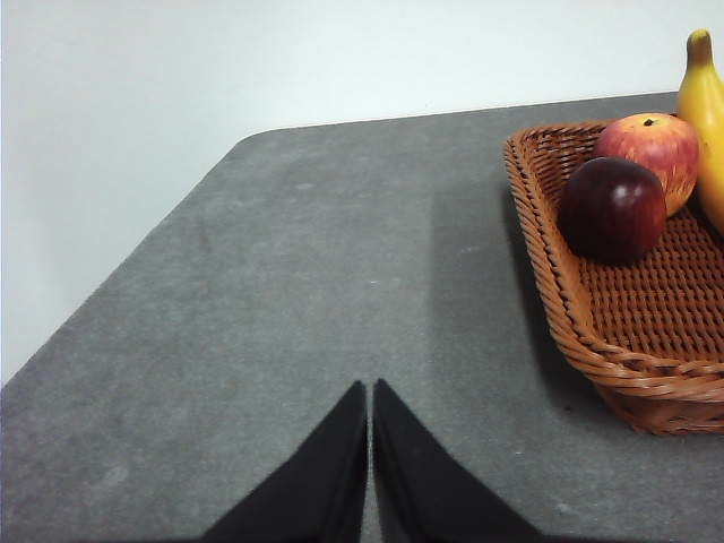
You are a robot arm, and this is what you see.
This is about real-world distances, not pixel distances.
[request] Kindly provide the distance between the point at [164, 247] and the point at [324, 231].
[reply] roughly 14.8 cm
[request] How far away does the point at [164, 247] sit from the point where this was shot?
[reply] roughly 47.2 cm
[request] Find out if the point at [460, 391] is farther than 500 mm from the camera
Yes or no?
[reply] no
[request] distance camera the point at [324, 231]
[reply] roughly 46.0 cm
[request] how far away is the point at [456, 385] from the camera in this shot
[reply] roughly 28.4 cm
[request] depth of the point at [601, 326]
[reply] roughly 29.4 cm
